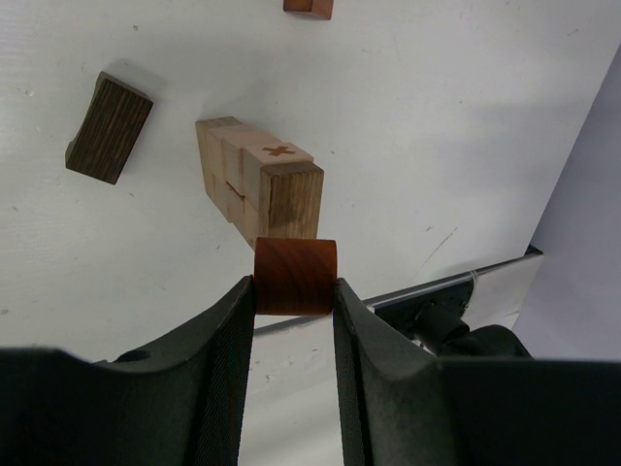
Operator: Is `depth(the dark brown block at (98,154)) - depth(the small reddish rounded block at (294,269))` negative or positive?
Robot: positive
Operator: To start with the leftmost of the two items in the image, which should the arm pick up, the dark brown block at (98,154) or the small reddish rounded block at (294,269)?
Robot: the dark brown block
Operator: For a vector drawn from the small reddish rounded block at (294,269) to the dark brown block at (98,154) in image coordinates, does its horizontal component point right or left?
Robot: left
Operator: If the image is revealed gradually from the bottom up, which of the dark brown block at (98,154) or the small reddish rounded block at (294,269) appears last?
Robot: the dark brown block
